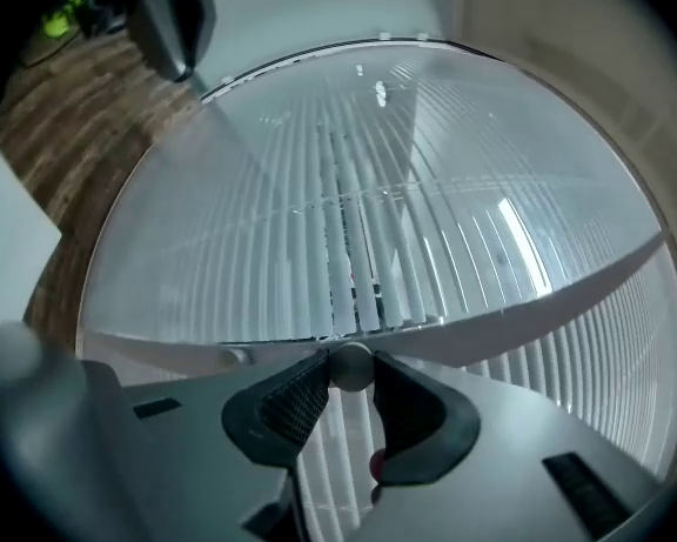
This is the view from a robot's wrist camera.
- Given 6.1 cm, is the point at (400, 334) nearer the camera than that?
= no
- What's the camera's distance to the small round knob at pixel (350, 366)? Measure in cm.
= 10.9
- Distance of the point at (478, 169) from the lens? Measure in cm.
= 17.0
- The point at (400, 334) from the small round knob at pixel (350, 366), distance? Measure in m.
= 0.041
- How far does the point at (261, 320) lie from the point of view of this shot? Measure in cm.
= 15.3
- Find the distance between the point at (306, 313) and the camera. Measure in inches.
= 5.9
